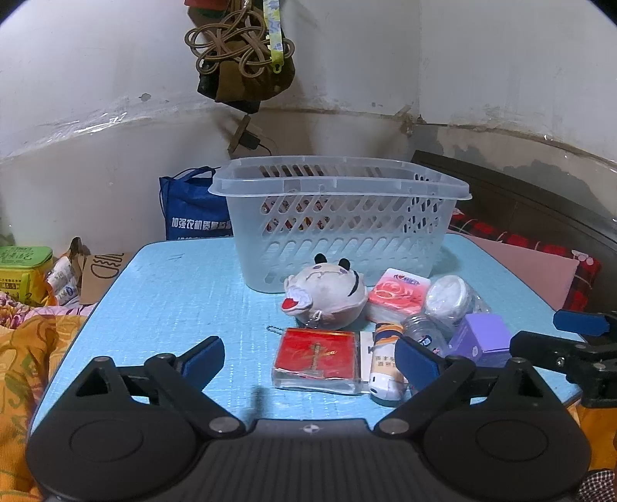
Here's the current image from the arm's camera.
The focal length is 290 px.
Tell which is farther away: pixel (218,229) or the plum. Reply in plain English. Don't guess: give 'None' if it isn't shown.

None

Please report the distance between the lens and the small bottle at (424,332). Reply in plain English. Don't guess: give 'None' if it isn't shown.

Depth: 21.7 cm.

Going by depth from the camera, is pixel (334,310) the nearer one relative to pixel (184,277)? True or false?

true

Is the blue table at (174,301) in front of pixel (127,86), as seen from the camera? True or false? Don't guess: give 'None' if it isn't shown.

true

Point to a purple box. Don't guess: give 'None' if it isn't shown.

(480,340)

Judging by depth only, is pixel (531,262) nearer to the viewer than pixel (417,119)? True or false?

true

